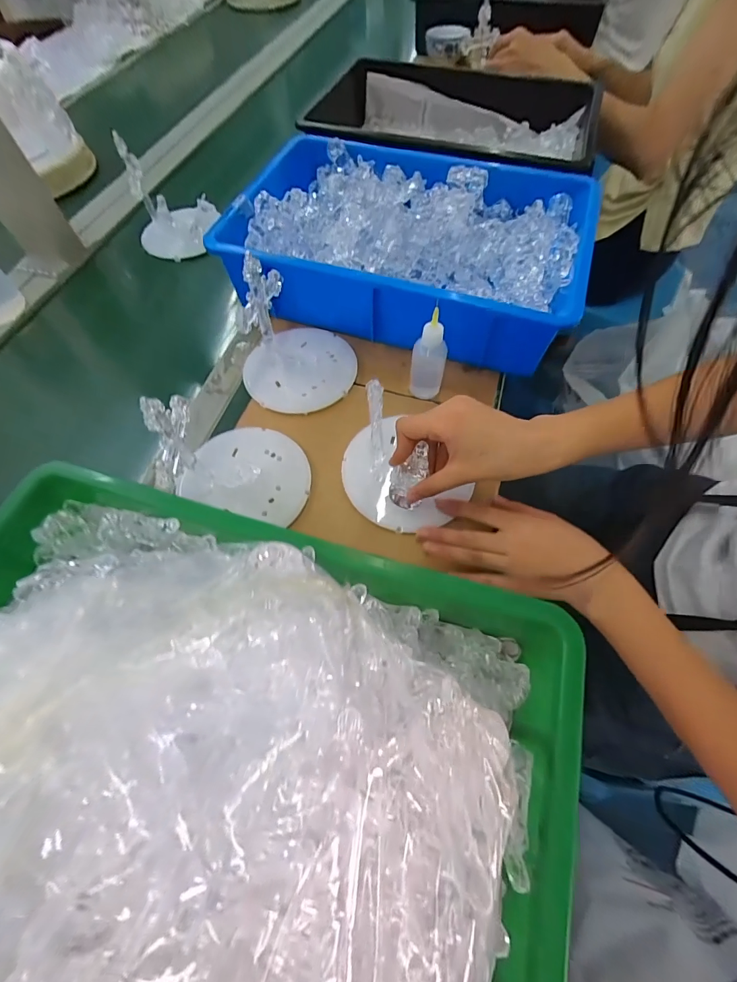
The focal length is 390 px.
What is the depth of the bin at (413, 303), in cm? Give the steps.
Opposite edges: (204, 238), (586, 296)
Actual size ≈ 48.7 cm
Size in pixels = √((586 − 204)² + (296 − 238)²) = 386 px
Depth = focal length × actual size ÷ size in pixels = 390 × 48.7 ÷ 386 = 49.2 cm
